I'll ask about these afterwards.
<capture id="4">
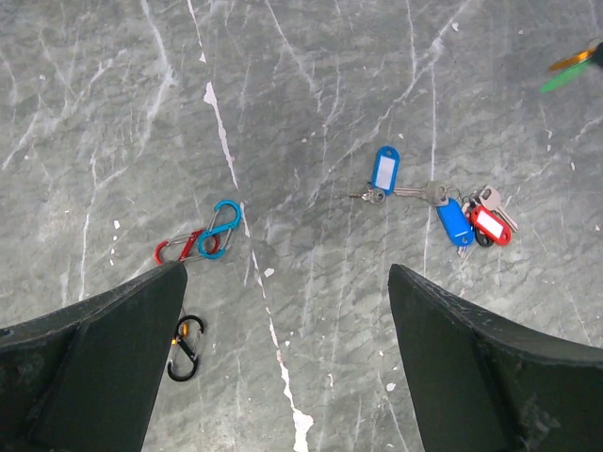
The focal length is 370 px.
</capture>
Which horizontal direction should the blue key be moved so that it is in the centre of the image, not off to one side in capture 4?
left
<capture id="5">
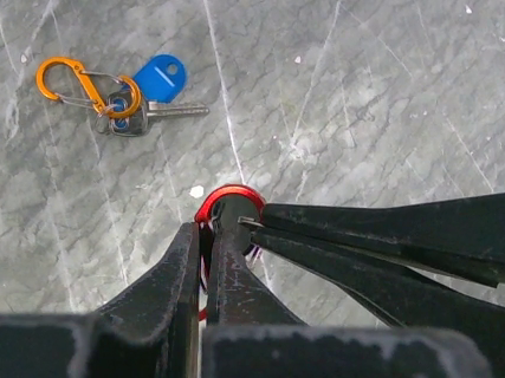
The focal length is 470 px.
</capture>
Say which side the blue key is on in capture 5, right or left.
left
